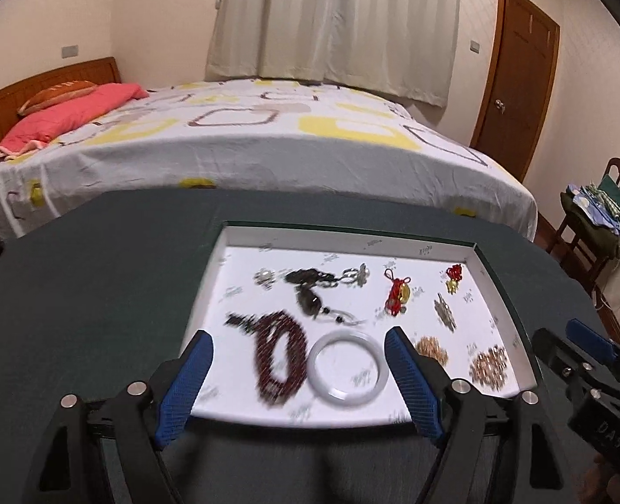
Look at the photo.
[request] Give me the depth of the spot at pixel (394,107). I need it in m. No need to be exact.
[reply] 1.33 metres
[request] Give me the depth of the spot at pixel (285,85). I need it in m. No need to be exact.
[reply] 1.36 metres
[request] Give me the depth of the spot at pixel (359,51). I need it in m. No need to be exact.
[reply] 1.35 metres
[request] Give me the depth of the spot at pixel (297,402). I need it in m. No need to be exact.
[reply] 0.18 metres
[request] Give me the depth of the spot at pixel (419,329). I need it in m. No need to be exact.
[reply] 0.24 metres
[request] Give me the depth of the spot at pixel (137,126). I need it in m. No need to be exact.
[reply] 0.56 metres
